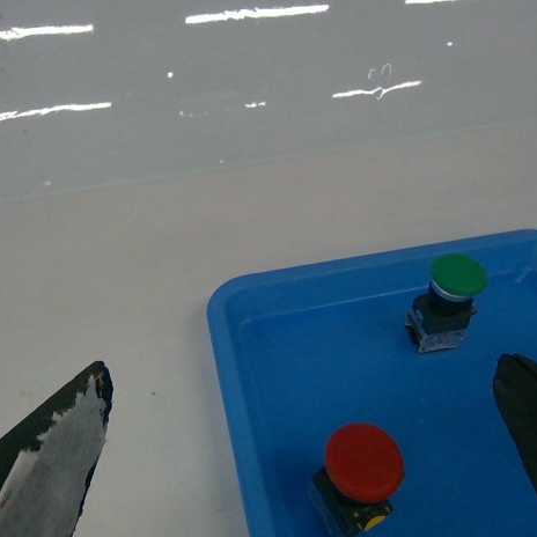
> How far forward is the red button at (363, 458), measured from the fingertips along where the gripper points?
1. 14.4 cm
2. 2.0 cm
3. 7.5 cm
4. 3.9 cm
3.
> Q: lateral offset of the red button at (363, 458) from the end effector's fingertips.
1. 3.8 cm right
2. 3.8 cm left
1.
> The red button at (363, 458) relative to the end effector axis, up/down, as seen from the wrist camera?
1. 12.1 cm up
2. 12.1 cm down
2.
